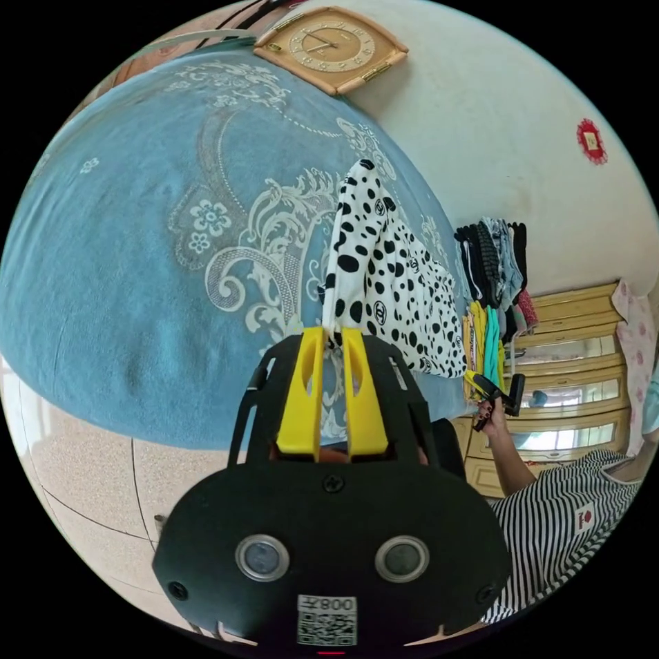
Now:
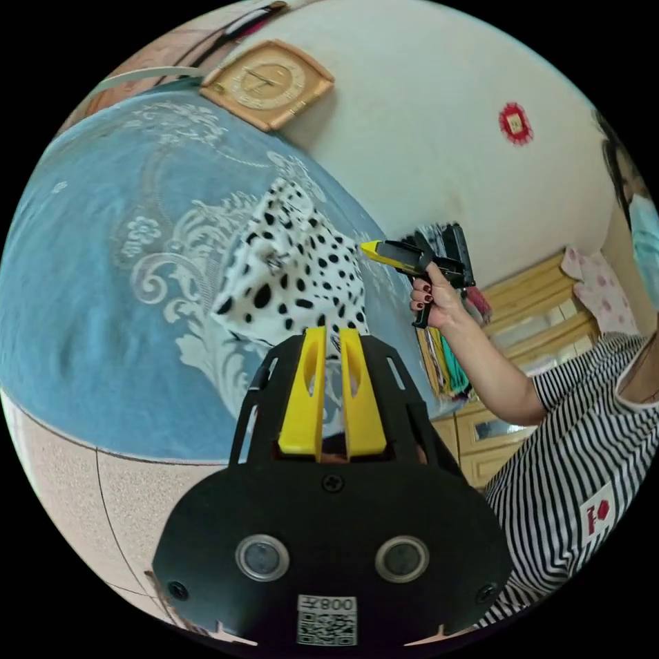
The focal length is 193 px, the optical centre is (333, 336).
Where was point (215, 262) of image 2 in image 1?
[293, 259]
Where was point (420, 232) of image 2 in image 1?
[484, 224]
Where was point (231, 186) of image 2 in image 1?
[304, 161]
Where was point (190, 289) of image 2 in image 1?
[270, 292]
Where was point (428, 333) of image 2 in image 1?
[473, 334]
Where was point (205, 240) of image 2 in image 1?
[282, 231]
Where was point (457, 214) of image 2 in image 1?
[525, 214]
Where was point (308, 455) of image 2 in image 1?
on the gripper
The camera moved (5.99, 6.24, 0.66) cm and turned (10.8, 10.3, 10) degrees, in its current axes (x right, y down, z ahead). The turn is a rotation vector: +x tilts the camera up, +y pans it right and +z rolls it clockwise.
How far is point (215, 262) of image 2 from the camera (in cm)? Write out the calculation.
In image 1: (293, 259)
Lens distortion: too large to triangulate
Estimated depth ≈ 23.2 cm
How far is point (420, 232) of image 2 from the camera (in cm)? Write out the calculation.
In image 1: (484, 224)
Lens distortion: too large to triangulate
Estimated depth ≈ 120.0 cm
